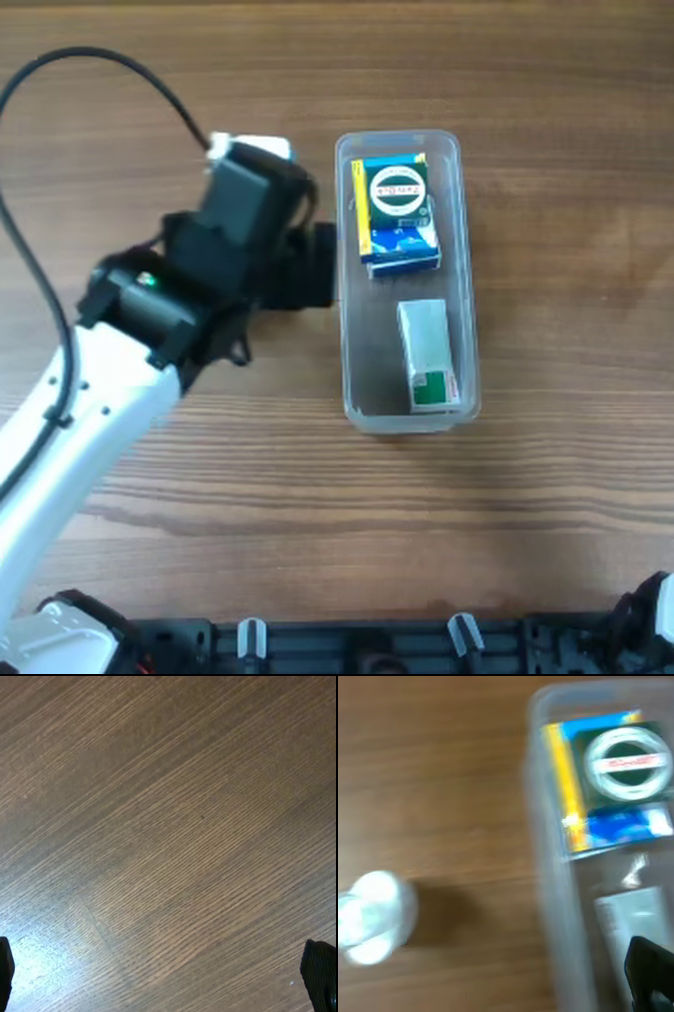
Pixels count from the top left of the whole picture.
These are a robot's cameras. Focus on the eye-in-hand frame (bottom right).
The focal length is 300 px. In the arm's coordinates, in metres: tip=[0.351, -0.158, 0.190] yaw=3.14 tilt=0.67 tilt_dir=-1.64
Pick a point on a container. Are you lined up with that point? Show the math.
Container: at (550, 891)
Spot straight below the gripper: (469, 923)
Gap right in the image ≈ 0.080 m
Gap up in the image ≈ 0.031 m
Image right, in the arm's axes = (cos(yaw), sin(yaw)) = (cos(3.14), sin(3.14)) = (-1.000, 0.002)
Image up, in the arm's axes = (-sin(yaw), cos(yaw)) = (-0.002, -1.000)
Move = gap right × image right + gap up × image up = 0.080 × (-1.000, 0.002) + 0.031 × (-0.002, -1.000) = (-0.080, -0.031) m
Goal = tip + move = (0.351, -0.158) + (-0.080, -0.031) = (0.271, -0.189) m
Length of the move = √((-0.080)² + (-0.031)²) = 0.086 m
Lined up (within 0.02 m)? 0.086 ≥ 0.02, so no
